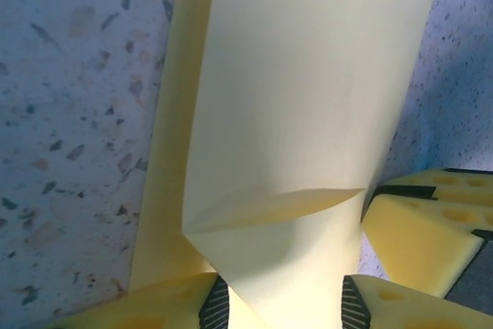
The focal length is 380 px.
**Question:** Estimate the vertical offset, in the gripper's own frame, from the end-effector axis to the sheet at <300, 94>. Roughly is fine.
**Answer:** Up: 4 centimeters

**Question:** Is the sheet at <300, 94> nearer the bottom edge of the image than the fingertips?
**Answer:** Nope

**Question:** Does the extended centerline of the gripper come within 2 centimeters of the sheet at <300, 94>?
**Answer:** Nope

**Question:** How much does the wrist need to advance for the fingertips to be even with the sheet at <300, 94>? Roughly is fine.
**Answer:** 3 centimeters

